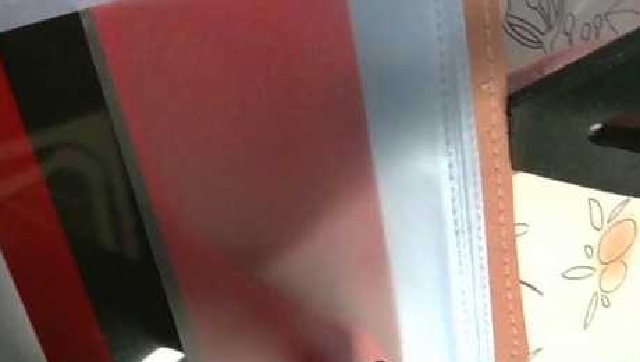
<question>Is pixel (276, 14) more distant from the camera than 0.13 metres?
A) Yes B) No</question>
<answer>B</answer>
